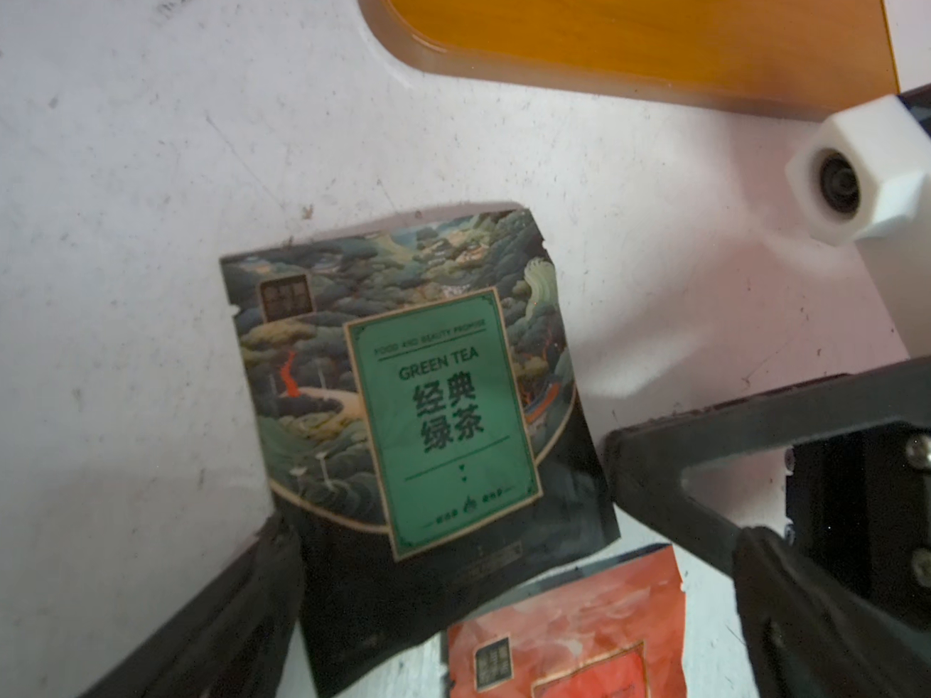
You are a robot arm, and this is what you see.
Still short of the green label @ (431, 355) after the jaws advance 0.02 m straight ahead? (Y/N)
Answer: Y.
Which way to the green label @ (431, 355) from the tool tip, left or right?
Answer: Left.
